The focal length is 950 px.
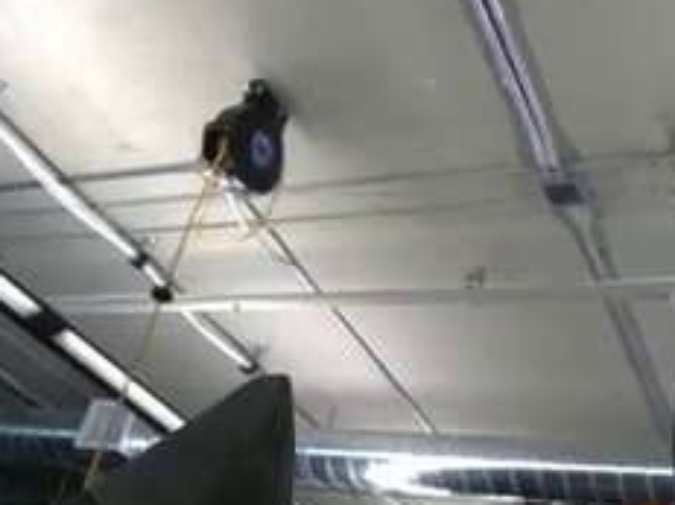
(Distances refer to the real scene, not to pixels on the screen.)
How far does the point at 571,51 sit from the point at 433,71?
16.30 inches

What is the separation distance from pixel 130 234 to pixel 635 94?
209.7 cm

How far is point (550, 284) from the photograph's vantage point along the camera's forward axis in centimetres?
352.7

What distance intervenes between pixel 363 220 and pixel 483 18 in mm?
1082

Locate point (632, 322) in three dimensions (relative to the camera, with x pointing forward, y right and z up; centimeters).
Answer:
(356.6, 114.2, -27.1)

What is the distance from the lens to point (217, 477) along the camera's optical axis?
80 mm

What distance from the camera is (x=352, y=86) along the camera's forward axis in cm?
292.5

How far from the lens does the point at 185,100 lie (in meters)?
3.151

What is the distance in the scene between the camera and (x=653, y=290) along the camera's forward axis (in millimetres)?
3309

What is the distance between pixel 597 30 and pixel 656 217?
805 mm

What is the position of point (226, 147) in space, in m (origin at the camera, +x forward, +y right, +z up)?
(3.106, -0.351, 0.339)

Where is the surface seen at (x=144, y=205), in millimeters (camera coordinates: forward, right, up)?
(3678, -723, 177)

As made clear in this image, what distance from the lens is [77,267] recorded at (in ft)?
13.522

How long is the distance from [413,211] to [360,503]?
7.698ft

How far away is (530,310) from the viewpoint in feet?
12.095

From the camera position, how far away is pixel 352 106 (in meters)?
2.997

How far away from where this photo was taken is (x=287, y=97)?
302.7 cm

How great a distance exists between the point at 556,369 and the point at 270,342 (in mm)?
1289
